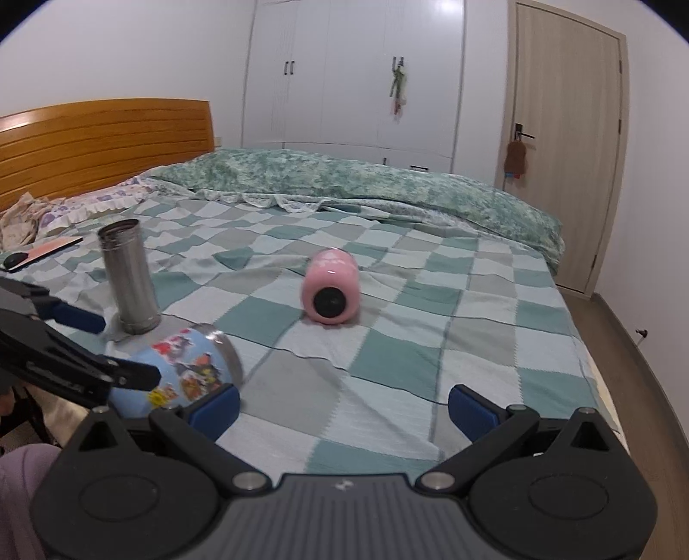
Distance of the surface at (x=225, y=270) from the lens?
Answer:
56.4 centimetres
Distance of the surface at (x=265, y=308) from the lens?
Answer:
46.1 centimetres
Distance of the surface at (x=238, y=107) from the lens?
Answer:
218.1 centimetres
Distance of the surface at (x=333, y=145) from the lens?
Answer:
212.9 centimetres
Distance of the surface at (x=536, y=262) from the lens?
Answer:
71.3 centimetres
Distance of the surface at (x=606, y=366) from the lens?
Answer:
120.8 centimetres
